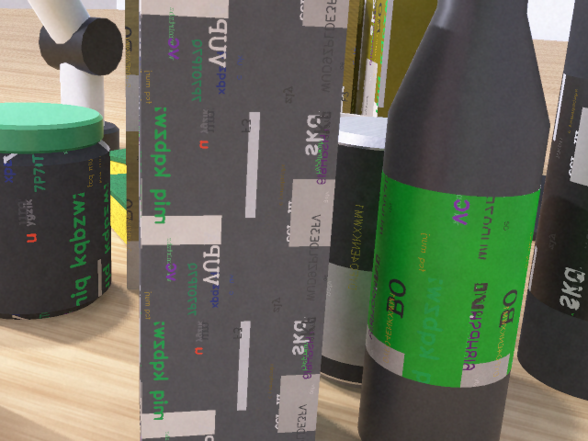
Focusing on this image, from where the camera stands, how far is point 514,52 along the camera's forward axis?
0.257m

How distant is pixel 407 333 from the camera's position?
11.10 inches

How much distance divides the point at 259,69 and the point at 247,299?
0.079 meters

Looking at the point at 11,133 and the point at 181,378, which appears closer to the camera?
the point at 181,378

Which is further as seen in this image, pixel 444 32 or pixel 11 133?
pixel 11 133

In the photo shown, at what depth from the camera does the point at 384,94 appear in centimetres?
61.9

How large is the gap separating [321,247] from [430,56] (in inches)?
3.09

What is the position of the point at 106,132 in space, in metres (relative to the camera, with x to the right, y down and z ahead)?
(-0.194, -0.091, 0.762)

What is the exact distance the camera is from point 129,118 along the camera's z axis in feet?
1.388

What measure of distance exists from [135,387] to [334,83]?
182mm

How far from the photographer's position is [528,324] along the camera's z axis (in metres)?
0.382

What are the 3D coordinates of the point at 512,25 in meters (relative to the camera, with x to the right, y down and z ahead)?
(0.075, -0.067, 0.257)

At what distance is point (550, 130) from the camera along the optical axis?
3.773ft

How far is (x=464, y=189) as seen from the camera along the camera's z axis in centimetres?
26.0

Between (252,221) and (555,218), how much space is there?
17.5 cm

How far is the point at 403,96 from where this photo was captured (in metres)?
0.272

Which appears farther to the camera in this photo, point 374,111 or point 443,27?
point 374,111

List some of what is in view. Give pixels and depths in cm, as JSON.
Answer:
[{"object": "jar", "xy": [39, 208], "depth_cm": 38.4}]
